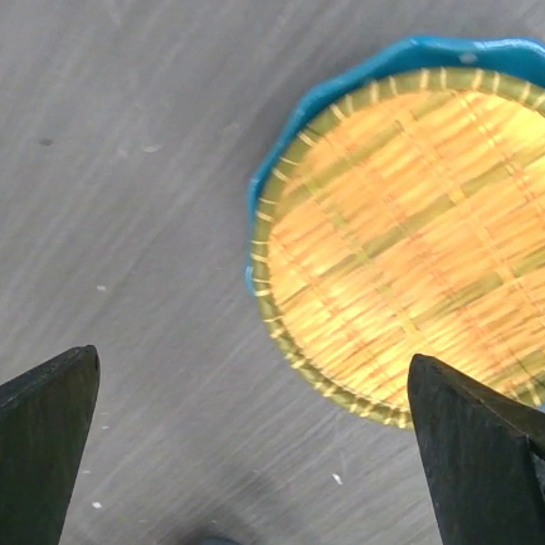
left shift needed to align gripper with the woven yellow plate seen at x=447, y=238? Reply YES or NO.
NO
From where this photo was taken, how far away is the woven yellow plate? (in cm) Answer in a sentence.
It's roughly 26.9 cm from the lens.
